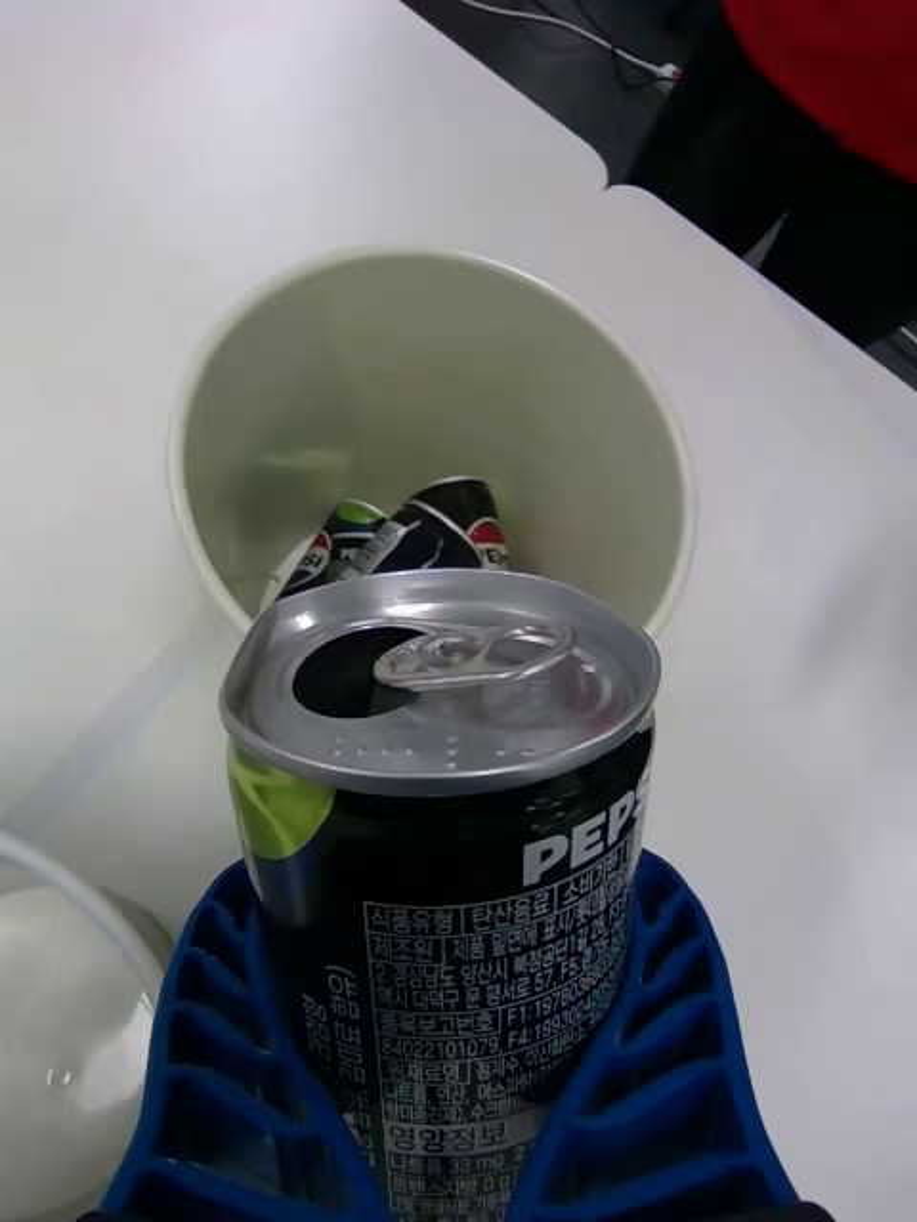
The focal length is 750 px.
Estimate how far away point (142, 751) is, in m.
0.44
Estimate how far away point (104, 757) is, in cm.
43.7
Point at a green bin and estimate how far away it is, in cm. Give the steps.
Pixel: (640, 411)
Edge pixels: (174, 439), (677, 441)
Span in the image = sqrt((677 - 174)^2 + (441 - 439)^2) = 503 px
Physical span ≈ 19.6 cm
Depth = focal length * physical span / span in the image = 750 * 19.6 / 503 = 29.2 cm
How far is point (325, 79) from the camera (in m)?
0.64
